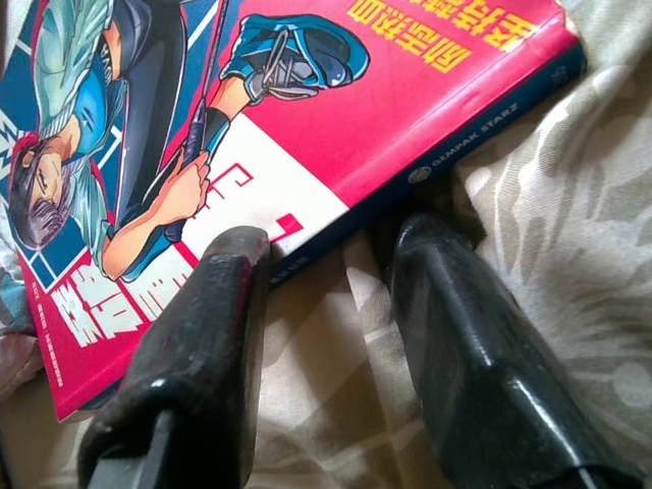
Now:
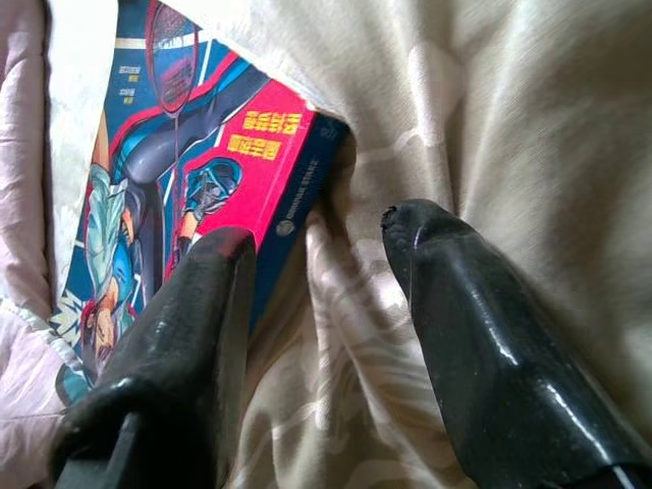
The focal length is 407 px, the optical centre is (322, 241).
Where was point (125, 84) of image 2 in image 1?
out of view
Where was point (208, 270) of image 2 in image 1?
on the gripper
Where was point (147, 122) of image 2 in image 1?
out of view
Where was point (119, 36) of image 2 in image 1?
out of view
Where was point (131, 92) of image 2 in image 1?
out of view
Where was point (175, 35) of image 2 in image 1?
out of view
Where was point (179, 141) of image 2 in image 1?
out of view
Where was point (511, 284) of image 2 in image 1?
on the gripper
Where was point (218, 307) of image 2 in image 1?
on the gripper
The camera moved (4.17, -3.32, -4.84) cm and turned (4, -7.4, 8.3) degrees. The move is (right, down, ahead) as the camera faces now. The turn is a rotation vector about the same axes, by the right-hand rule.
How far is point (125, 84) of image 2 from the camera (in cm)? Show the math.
Same point in image 1: out of view, so can't triangulate
Estimated depth ≈ 20.7 cm
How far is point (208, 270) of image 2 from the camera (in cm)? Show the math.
Same point in image 1: it moves with the camera, so can't triangulate
Estimated depth ≈ 6.9 cm
